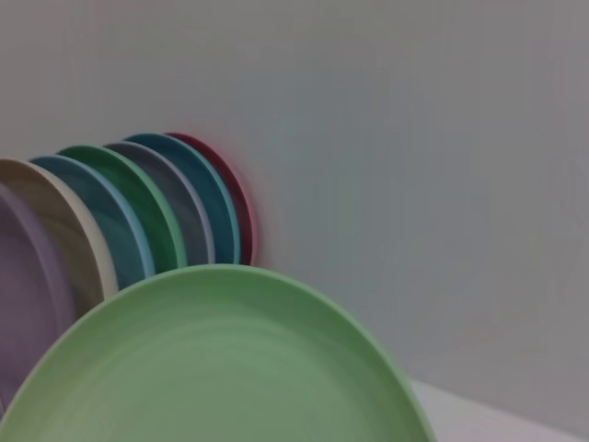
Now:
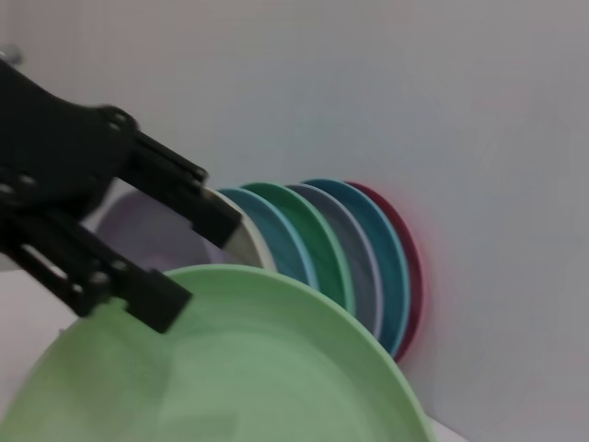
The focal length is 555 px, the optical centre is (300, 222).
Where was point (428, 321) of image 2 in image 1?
[260, 245]
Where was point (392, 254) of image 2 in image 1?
[215, 191]
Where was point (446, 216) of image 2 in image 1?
[258, 149]
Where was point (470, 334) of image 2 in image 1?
[295, 248]
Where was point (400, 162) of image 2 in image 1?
[210, 105]
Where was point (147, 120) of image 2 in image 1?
out of view
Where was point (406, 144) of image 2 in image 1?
[211, 87]
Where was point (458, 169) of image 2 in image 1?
[260, 105]
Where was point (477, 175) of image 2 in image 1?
[275, 108]
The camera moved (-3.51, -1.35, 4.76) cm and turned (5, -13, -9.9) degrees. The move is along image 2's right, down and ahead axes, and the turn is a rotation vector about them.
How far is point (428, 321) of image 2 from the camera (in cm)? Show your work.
In image 1: (260, 245)
Lens distortion: small
Corrected for the turn = (260, 245) rotated by (-5, 13, 9.9) degrees = (379, 298)
Disparity in x = 379 − 428 = -49 px
Pixels from centre = 379 − 300 = 79 px
Depth = (focal length × move right − pixels from centre × move ahead) ÷ disparity = (555 × (-3.51) − 79 × 4.76) ÷ (-49) = (-1948.05 − 376.04) ÷ (-49) = -2324.09 ÷ (-49) = 47.4 cm
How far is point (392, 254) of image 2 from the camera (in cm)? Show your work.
In image 1: (215, 191)
Lens distortion: small
Corrected for the turn = (215, 191) rotated by (-5, 13, 9.9) degrees = (344, 236)
Disparity in x = 344 − 392 = -48 px
Pixels from centre = 344 − 300 = 44 px
Depth = (focal length × move right − pixels from centre × move ahead) ÷ disparity = (555 × (-3.51) − 44 × 4.76) ÷ (-48) = (-1948.05 − 209.44) ÷ (-48) = -2157.49 ÷ (-48) = 44.9 cm
